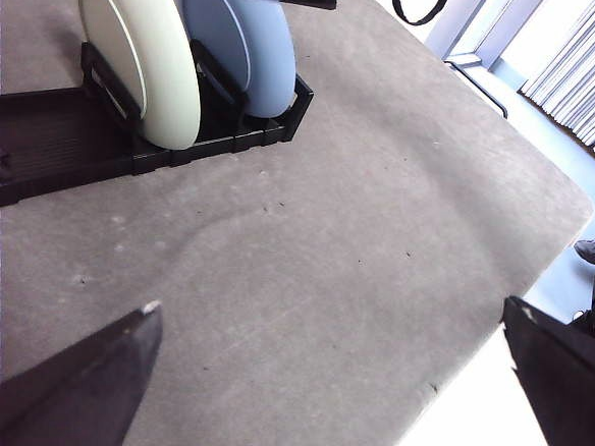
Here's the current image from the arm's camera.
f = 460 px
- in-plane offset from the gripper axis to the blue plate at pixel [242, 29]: left: 0.086 m, up: 0.071 m
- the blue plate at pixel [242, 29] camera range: 0.433 m
